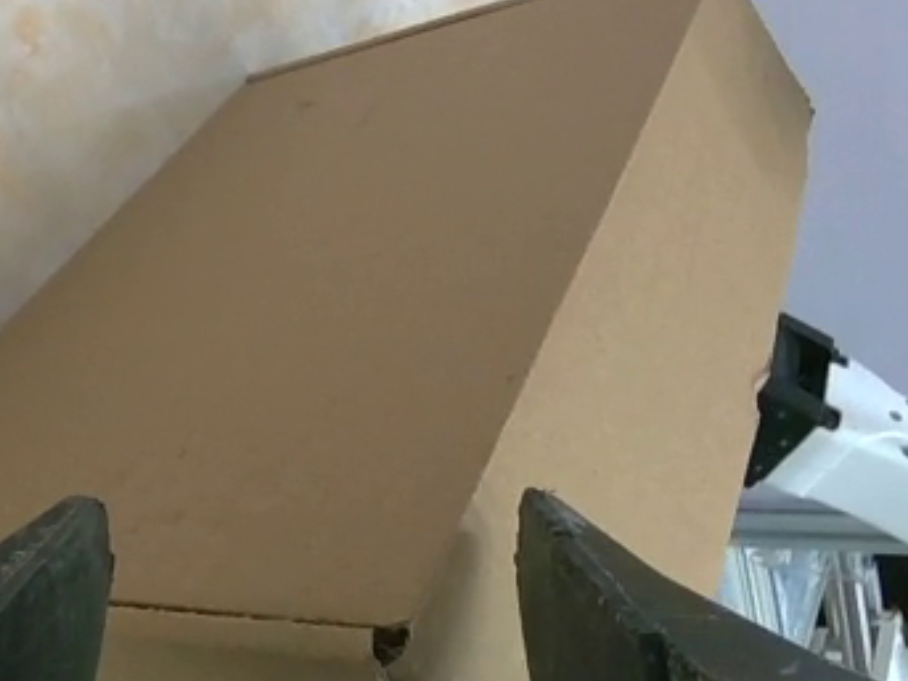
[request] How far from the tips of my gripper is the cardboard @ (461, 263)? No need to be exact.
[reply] 0.08 m
